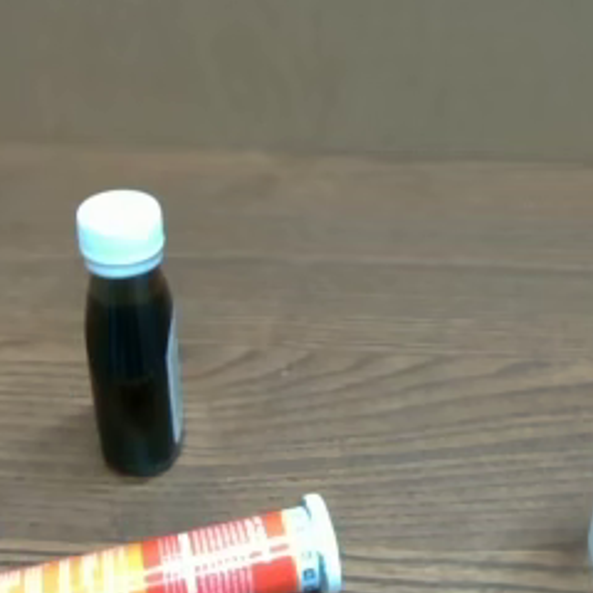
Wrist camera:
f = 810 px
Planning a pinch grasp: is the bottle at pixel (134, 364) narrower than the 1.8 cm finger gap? no
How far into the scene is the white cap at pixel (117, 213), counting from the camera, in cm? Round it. 28 cm
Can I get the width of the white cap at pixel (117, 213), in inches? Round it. 1 in
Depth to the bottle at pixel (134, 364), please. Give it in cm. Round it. 30 cm
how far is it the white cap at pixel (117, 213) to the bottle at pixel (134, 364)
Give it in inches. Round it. 2 in
